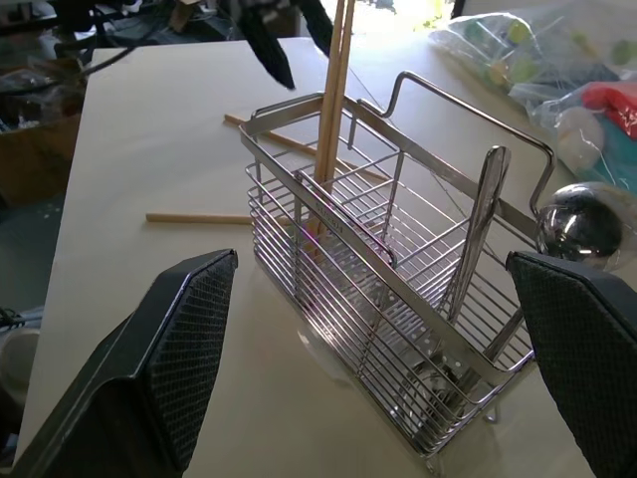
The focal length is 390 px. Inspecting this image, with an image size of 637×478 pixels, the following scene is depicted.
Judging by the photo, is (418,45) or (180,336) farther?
(418,45)

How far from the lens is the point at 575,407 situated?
0.240 ft

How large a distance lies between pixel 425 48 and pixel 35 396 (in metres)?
0.737

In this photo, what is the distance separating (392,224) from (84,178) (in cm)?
33.2

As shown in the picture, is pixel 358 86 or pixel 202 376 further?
pixel 358 86

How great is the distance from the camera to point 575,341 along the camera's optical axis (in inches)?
2.89

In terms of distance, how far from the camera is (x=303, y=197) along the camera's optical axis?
0.731 feet

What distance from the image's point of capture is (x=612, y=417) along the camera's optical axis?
0.064 meters

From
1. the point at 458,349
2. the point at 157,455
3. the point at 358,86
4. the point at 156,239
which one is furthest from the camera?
the point at 358,86

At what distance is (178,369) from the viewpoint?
0.066 m

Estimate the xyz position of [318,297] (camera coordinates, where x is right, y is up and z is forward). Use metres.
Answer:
(0.003, -0.044, 0.292)

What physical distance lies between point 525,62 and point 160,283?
64.5cm

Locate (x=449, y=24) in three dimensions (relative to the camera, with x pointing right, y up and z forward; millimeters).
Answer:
(227, 359, 651)

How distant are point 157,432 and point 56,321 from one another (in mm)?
304

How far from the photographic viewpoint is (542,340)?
0.280ft

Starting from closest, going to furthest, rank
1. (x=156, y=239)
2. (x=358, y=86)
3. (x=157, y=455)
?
(x=157, y=455), (x=156, y=239), (x=358, y=86)

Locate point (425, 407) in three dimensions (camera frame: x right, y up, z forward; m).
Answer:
(0.073, -0.110, 0.253)

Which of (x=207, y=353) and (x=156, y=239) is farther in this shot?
(x=156, y=239)

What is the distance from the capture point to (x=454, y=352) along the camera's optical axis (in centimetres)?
15.9

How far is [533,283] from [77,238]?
0.385 metres

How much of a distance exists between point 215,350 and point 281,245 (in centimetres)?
22.4

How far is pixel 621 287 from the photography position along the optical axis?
0.072 metres

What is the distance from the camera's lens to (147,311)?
0.068m
